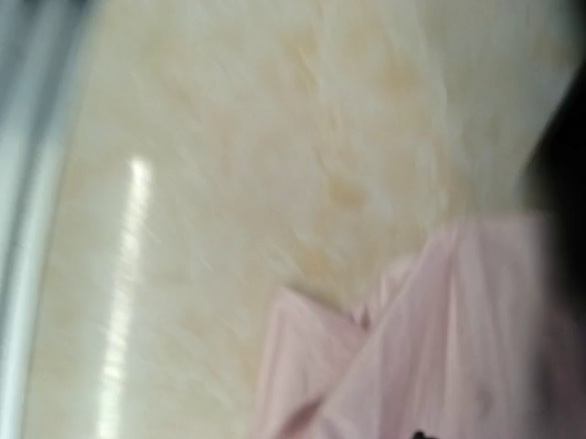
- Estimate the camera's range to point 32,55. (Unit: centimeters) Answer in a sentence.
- Looking through the camera, point 32,55 is about 22.9 cm away.
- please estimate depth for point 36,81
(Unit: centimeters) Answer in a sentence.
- Point 36,81 lies at roughly 22.6 cm from the camera.
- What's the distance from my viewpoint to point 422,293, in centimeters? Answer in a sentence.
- From where the picture was taken, point 422,293 is about 19.2 cm away.
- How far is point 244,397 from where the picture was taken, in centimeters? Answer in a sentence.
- From the viewpoint of this photo, point 244,397 is 19.3 cm away.
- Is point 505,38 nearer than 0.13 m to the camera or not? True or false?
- False
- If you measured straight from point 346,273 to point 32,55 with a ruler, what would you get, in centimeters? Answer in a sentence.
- The direct distance between point 346,273 and point 32,55 works out to 20.4 cm.
